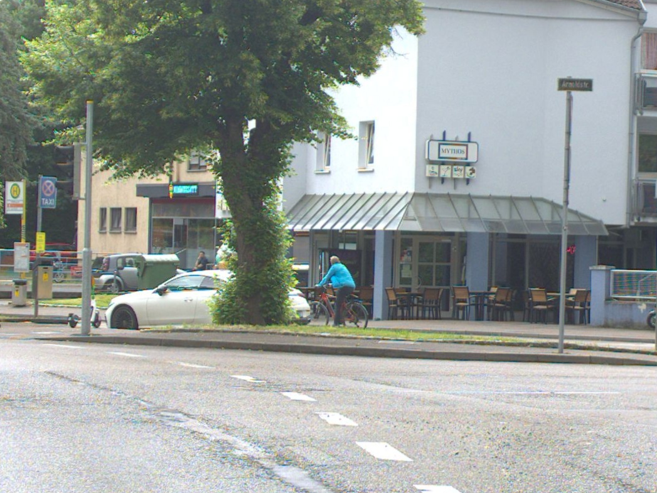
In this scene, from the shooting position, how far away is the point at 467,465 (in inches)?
603

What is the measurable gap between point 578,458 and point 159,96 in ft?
75.0

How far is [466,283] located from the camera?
6098cm

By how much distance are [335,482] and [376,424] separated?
475 cm

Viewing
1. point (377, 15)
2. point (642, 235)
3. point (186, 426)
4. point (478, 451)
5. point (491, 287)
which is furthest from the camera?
point (642, 235)

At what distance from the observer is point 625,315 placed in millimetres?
52025

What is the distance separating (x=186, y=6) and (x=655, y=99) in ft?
78.6

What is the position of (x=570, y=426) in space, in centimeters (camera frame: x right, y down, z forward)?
(218, 161, 1934)

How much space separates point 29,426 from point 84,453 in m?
2.41

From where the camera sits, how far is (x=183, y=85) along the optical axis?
126ft

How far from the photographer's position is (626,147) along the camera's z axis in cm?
5815

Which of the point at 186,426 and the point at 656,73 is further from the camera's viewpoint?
the point at 656,73

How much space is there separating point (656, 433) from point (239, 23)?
61.6 feet

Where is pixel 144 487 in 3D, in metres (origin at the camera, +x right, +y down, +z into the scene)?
(-1.16, 1.50, 13.55)

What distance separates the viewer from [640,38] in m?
58.1

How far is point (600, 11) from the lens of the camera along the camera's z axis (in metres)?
58.0

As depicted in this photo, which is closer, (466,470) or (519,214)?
(466,470)

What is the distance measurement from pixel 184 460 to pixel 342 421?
3.92 meters

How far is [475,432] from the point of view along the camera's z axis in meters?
18.2

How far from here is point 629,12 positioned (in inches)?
2283

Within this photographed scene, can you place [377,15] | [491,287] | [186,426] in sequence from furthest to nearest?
[491,287] > [377,15] > [186,426]

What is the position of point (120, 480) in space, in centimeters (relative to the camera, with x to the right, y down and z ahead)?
(-133, 148, 1372)

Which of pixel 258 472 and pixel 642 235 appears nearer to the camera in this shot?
pixel 258 472
